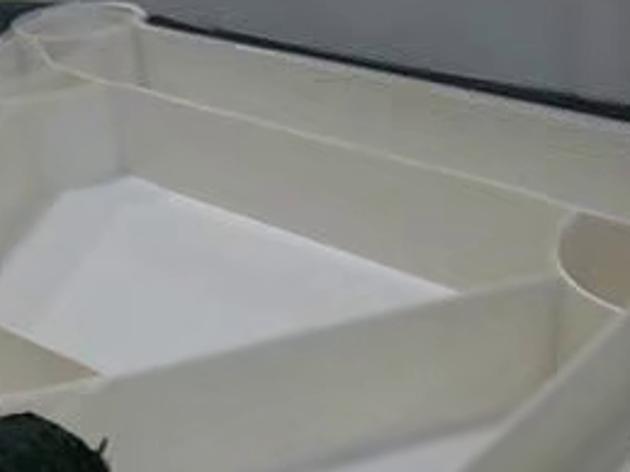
Compared to point (546, 363), how much farther from the lens is point (443, 183)?
(A) 57 mm
(B) 118 mm
(A) 57 mm
Which has more distance from the camera: point (536, 144) or point (529, 20)?
(A) point (536, 144)
(B) point (529, 20)
(B) point (529, 20)
For this image, determine the depth of point (42, 268).
(A) 160 mm
(B) 292 mm
(B) 292 mm
From this vantage point, how far off is point (570, 178)?
(A) 600 mm
(B) 1296 mm
(C) 278 mm
(C) 278 mm
What distance is point (482, 137) from the camera at?
(A) 301 mm
(B) 157 mm
(C) 82 mm
(D) 43 mm
(A) 301 mm
What is the true 3D distance from point (546, 363) to point (529, 20)?
(A) 141 mm
(B) 254 mm
(B) 254 mm
